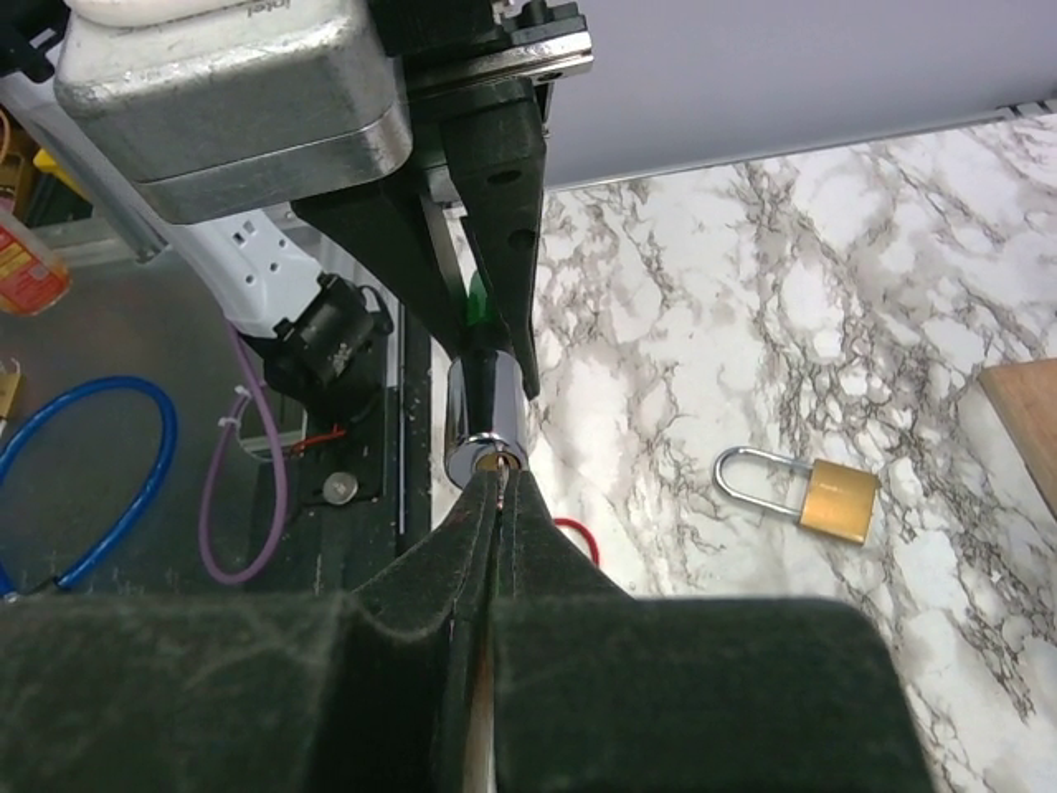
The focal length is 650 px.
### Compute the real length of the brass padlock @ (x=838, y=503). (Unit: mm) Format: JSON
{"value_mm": 114}

